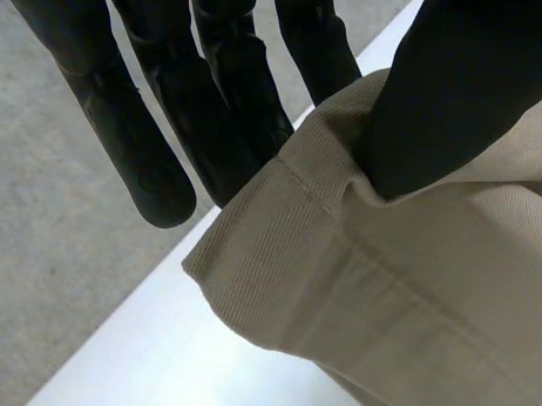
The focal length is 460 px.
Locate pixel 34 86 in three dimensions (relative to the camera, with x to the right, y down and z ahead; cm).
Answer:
(-29.9, -14.8, 59.6)

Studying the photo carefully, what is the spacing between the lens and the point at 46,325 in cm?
61.9

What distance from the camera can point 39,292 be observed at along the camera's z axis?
0.612 meters

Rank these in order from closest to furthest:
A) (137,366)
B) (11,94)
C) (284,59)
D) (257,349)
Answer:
1. (257,349)
2. (137,366)
3. (11,94)
4. (284,59)

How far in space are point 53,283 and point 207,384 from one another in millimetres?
337

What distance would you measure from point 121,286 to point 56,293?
0.084 meters

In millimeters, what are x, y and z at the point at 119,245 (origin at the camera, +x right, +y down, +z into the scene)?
(-215, 61, 661)

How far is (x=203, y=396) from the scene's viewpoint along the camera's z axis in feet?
1.236

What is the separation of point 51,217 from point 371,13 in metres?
0.655

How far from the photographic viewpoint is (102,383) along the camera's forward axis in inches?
20.20

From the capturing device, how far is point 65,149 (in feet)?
2.028

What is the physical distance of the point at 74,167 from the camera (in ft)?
2.051

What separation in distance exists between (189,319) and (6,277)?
27.2 cm

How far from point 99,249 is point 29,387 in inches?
7.96

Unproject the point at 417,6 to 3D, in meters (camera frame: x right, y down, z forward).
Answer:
(0.272, -0.366, 0.855)

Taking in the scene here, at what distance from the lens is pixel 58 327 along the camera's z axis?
62.6 centimetres

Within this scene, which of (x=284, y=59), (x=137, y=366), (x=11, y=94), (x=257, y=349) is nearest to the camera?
(x=257, y=349)

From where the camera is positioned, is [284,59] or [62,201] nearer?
[62,201]

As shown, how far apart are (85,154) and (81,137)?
0.072 feet

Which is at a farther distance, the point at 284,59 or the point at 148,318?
the point at 284,59

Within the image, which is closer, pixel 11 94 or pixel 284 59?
pixel 11 94

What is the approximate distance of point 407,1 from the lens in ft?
2.971

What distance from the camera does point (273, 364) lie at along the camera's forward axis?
35.2cm
